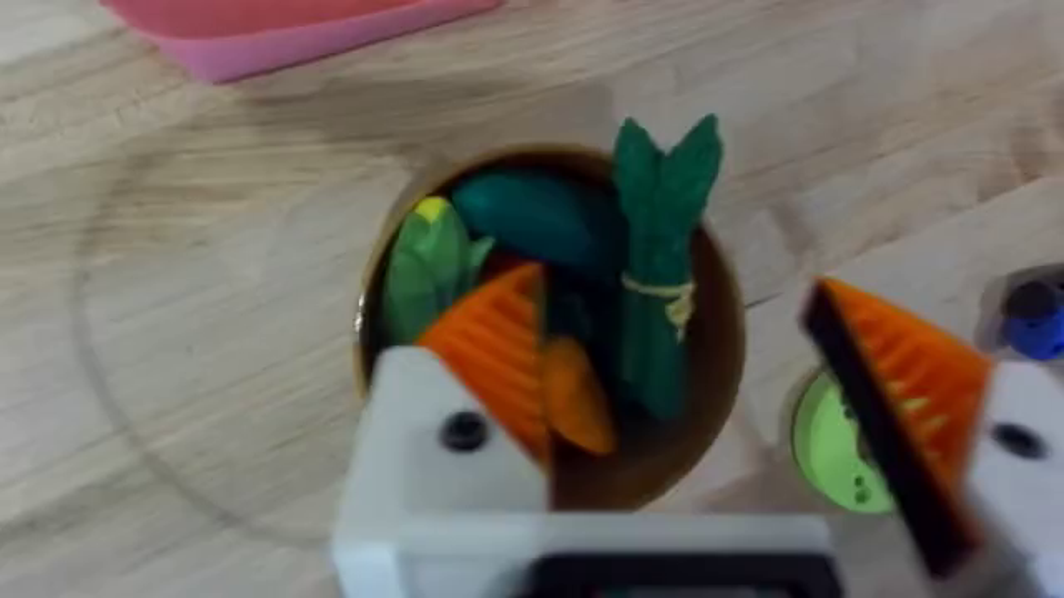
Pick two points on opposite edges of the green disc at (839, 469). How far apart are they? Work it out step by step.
Physical size: about 7.0 cm
Edges: (803, 394), (860, 513)
Size in the image = sqrt((860 - 803)^2 + (513 - 394)^2) = 132 px
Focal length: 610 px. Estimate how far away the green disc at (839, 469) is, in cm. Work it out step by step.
Depth = focal length * physical size / size in the image = 610 * 7.0 / 132 = 32.3 cm
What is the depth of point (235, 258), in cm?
28.4
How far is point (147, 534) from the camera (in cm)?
28.0
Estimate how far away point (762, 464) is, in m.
0.332
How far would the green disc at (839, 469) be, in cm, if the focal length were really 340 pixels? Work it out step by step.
Depth = focal length * physical size / size in the image = 340 * 7.0 / 132 = 18.0 cm
